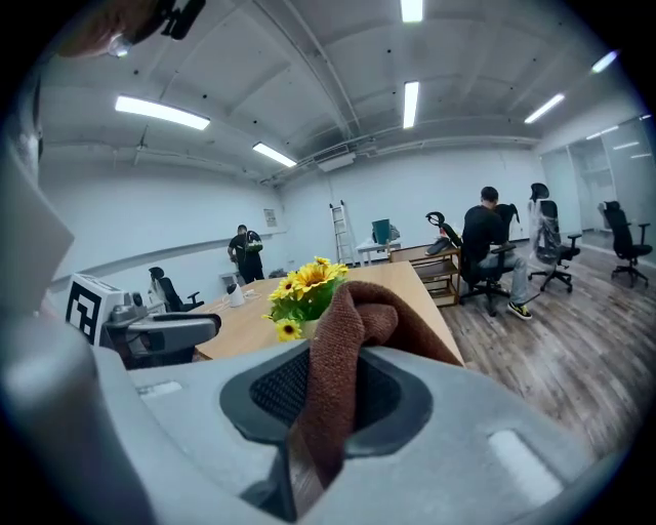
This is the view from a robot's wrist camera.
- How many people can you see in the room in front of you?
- Two people
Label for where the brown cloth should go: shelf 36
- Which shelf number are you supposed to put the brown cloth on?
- The brown cloth should go on shelf 36.
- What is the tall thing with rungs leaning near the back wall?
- A ladder
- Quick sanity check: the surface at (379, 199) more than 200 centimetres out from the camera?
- yes
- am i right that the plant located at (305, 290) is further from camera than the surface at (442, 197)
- no
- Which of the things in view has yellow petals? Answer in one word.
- Flowers
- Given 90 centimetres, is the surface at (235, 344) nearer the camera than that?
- yes
